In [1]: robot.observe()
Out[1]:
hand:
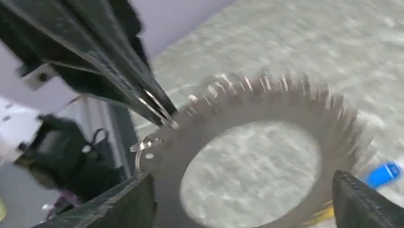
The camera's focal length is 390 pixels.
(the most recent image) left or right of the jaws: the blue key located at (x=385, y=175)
Hmm, right.
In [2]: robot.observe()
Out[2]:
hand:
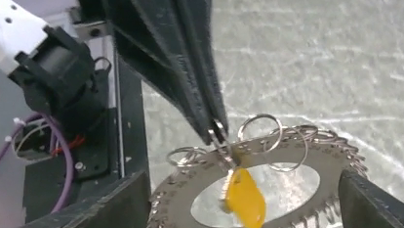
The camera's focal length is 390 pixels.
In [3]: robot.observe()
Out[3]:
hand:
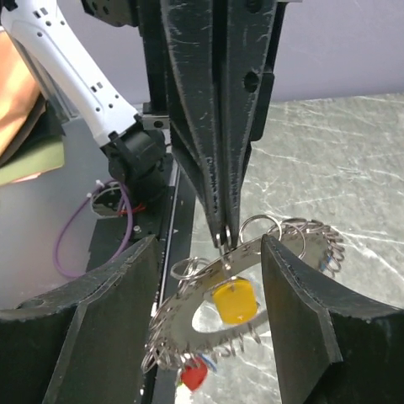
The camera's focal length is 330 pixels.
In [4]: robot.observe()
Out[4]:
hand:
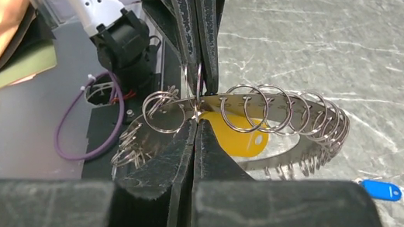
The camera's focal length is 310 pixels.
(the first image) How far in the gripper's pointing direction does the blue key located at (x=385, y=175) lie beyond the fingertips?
Approx. 15.6 centimetres.
